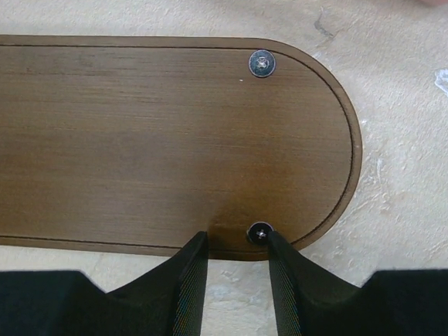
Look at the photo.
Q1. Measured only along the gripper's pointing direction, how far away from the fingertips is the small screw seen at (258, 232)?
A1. 1.9 cm.

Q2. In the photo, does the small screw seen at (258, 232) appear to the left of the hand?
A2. No.

